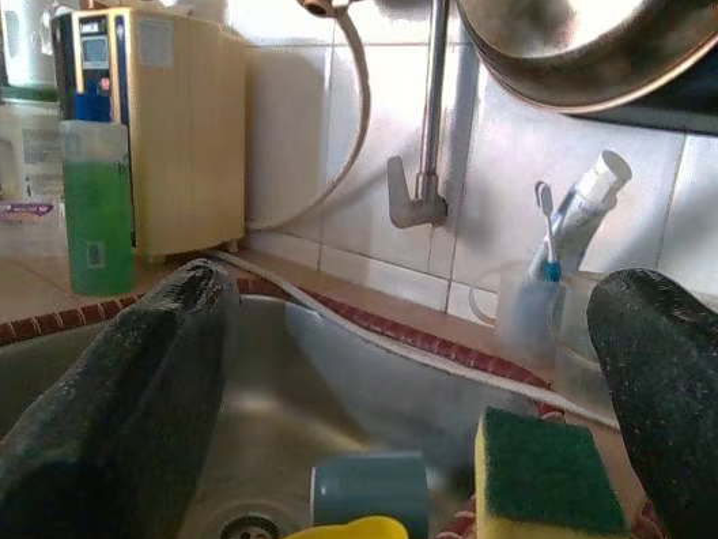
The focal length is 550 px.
Operator: Checking: how far is point (637, 169) from my camera right now? (in m)
Robot: 0.46
Operator: Give me the range from the camera to point (170, 521). (in m)
Robot: 0.07
Operator: Is point (181, 399) or is point (619, 108) the farther one from the camera?
Robot: point (619, 108)
Operator: Estimate how far point (363, 417) lies from point (637, 169) in the physical scene. (in m)
Robot: 0.36
Operator: How do point (363, 417) and point (177, 449) compare, which is closer to the camera?
Robot: point (177, 449)
Operator: please estimate depth for point (369, 388)
(in m)
Robot: 0.57
